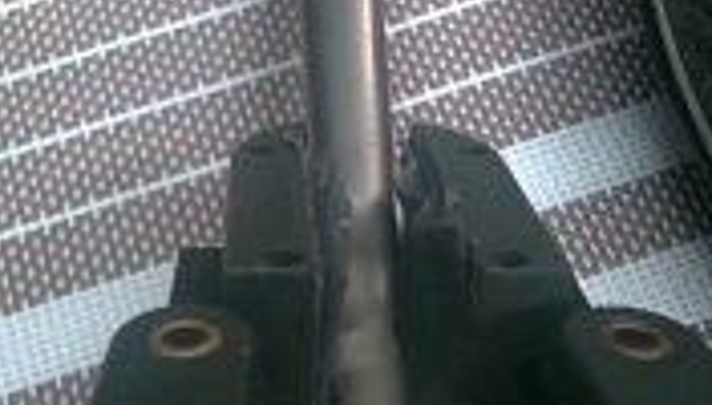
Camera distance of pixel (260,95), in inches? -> 5.5
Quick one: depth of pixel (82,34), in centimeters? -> 14.1
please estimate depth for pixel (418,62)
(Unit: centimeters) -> 14.2
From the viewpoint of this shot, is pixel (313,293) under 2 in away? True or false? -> false
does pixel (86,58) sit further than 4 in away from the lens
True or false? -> true
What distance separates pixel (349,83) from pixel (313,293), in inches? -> 1.7
